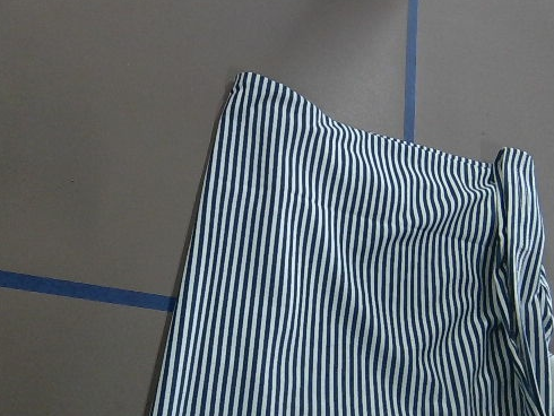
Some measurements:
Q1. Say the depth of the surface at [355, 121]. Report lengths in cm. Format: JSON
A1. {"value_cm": 43.8}

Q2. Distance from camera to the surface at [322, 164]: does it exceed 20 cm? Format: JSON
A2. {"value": true}

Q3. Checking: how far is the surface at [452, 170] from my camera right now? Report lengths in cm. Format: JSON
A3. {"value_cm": 45.3}

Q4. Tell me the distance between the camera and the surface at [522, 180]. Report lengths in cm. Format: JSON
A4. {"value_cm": 46.3}

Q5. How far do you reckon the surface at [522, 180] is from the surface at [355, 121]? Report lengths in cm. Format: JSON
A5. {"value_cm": 15.5}

